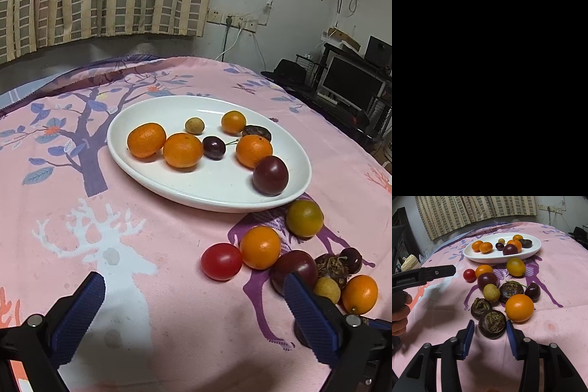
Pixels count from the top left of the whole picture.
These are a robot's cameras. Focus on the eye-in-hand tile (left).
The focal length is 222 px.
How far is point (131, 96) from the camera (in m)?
0.375
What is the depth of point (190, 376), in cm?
11.7
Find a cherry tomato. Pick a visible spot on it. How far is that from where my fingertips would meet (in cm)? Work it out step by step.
Where the fingertips would meet: at (193, 271), depth ≈ 13.1 cm
Cherry tomato: at (222, 261), depth ≈ 15.6 cm
Forward = object depth − fingertip depth = 15.6 − 13.1 = 2.5 cm
Right of the fingertips ≈ 2.0 cm
Down from the fingertips ≈ 0.0 cm
Straight-line distance = √(forward² + right² + down²) = √(2.5² + 2.0² + 0.0²) = 3.2 cm
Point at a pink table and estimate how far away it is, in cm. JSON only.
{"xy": [17, 200], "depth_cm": 18.4}
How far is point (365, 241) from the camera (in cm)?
21.8
